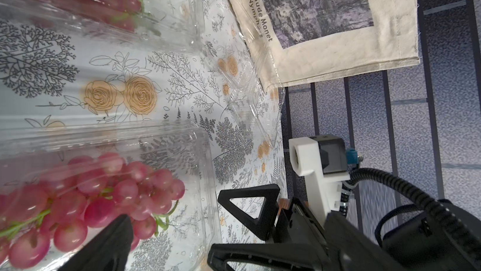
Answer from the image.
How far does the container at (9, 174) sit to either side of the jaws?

left 141 mm

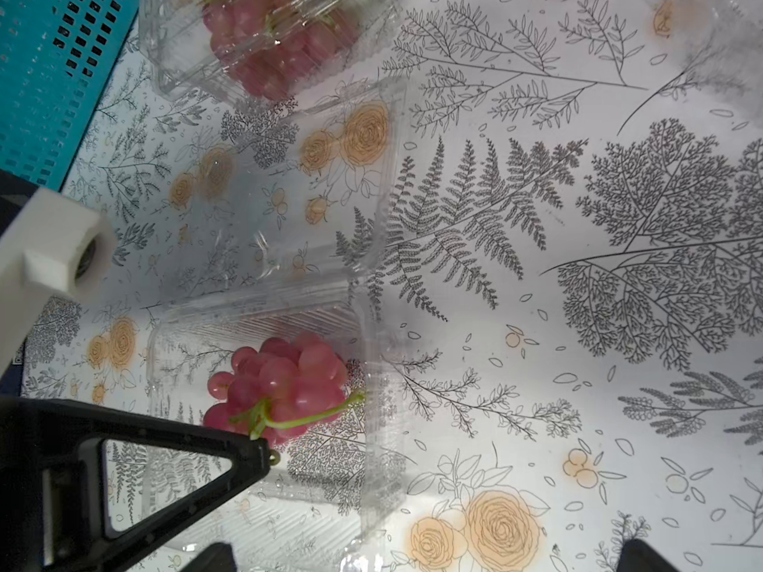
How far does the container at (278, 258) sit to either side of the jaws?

left 106 mm

